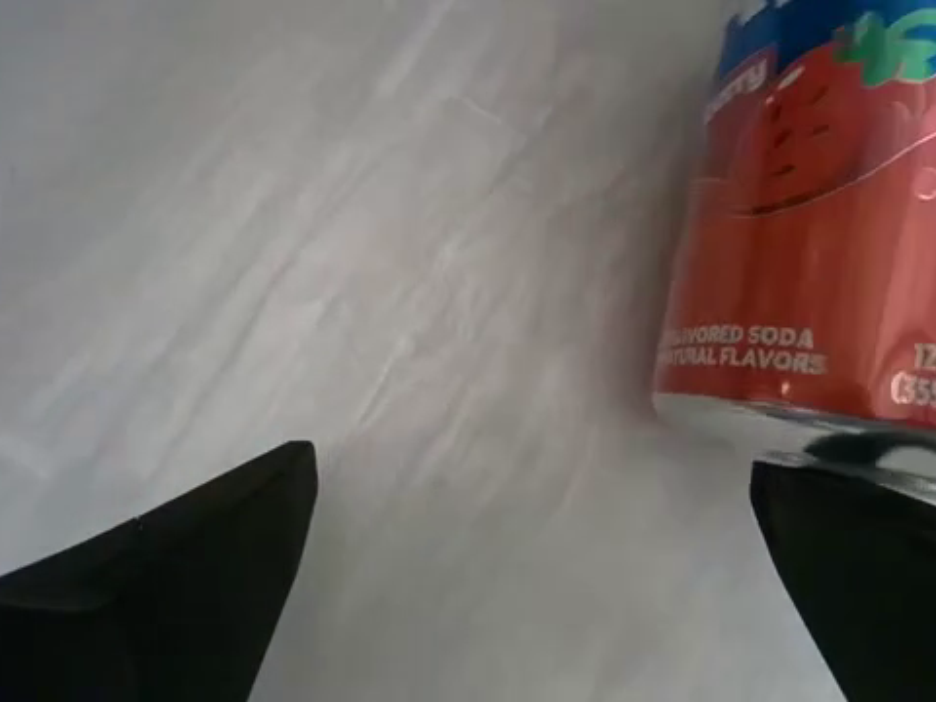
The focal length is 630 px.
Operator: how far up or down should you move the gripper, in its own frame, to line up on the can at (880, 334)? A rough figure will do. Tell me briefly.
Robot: Estimate: 1 in up.
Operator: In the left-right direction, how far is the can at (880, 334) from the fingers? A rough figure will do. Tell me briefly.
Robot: About 2 in right, I think.
